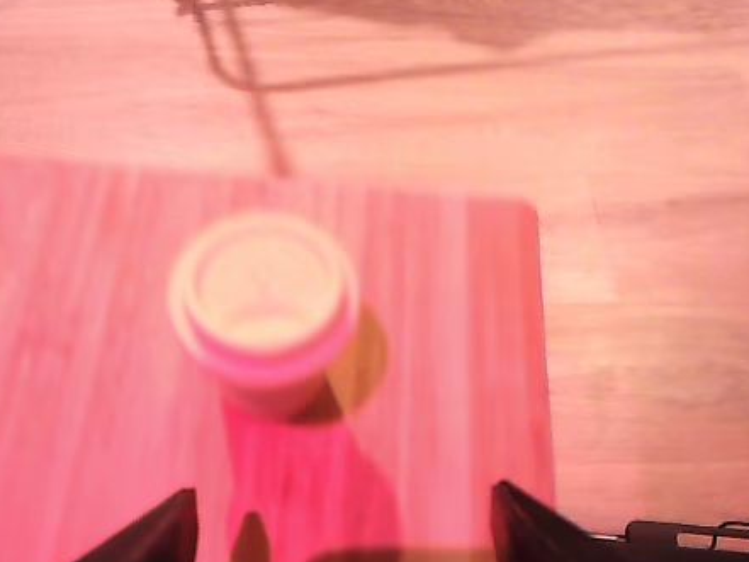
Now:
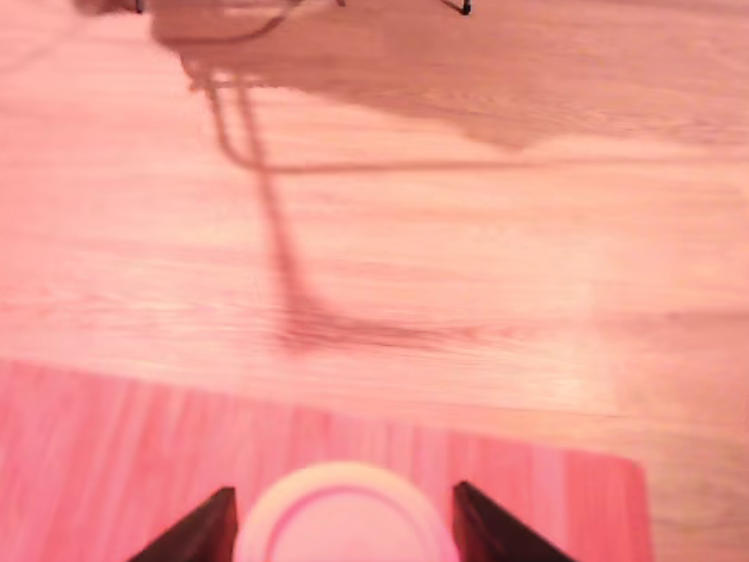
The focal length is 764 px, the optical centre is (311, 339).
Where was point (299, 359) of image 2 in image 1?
hidden
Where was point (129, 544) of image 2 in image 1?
[100, 285]
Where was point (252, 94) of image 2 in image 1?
[240, 13]
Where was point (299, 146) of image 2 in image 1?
[291, 63]
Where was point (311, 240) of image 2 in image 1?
[308, 155]
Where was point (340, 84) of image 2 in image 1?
out of view
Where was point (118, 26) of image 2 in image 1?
out of view
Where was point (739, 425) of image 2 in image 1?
[740, 304]
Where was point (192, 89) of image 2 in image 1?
[180, 13]
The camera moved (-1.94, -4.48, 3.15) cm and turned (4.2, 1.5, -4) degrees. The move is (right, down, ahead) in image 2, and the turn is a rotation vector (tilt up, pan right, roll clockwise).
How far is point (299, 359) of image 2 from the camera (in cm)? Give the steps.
Match in image 1: hidden, so can't triangulate
Estimated depth ≈ 102.5 cm
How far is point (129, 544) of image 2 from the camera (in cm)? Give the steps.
Match in image 1: (100, 285)
Lens distortion: small
Corrected for the turn = (100, 285) rotated by (-4.2, -1.5, 4) degrees = (81, 326)
Parallax in y = 326 − 544 = -218 px
Pixels from centre = 326 − 339 = -13 px
Depth = (focal length × move down − pixels from centre × move ahead) / parallax = (764 × (-4.48) − (-13) × 3.15) / (-218) = (-3422.72 − (-40.95)) / (-218) = -3381.77 / (-218) = 15.5 cm
